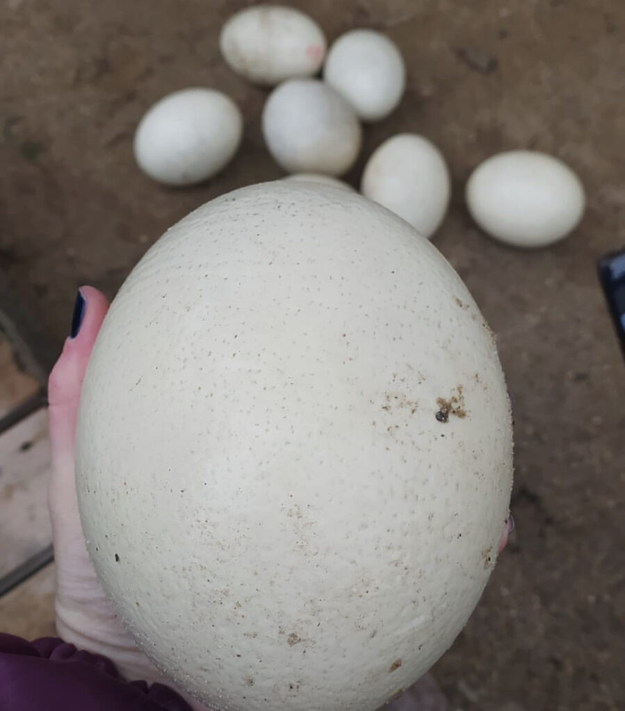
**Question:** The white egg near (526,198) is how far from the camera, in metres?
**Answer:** 1.21

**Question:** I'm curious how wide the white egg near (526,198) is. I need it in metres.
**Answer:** 0.12

